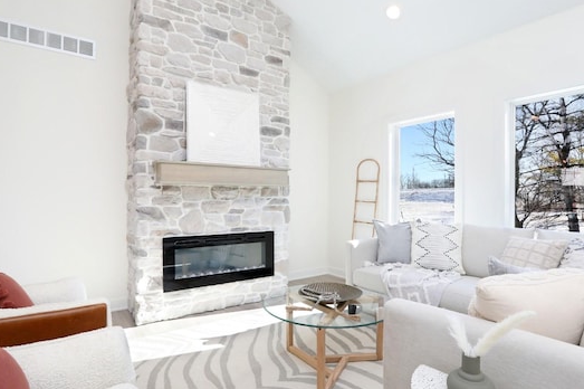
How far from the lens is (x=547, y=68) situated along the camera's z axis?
323 cm

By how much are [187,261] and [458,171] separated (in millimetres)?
3084

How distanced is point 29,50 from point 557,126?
499 centimetres

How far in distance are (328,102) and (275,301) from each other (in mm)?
3725

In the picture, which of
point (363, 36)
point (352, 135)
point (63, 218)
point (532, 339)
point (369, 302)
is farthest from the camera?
point (352, 135)

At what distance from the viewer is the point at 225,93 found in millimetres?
4018

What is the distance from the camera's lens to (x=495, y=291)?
129cm

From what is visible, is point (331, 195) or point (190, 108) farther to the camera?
point (331, 195)

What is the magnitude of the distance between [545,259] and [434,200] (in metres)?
1.78

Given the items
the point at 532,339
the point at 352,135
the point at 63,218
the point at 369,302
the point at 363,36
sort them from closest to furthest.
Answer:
the point at 532,339, the point at 369,302, the point at 63,218, the point at 363,36, the point at 352,135

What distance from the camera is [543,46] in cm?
326

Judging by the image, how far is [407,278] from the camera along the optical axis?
311 centimetres

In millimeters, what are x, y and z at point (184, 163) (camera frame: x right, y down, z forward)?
(-1042, -298, 3608)

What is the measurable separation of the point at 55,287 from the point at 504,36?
4.38m

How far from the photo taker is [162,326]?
11.2ft

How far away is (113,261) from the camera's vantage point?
3.89m

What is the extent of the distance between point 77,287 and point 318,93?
4.13 m

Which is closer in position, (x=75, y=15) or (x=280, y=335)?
(x=280, y=335)

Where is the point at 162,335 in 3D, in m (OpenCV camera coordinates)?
(-1.11, 1.22, 3.17)

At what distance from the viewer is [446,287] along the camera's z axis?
2.85m

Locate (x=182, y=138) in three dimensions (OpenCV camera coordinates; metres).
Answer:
(-1.11, -0.57, 3.77)

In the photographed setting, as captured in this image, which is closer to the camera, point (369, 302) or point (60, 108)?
point (369, 302)

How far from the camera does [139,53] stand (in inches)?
141
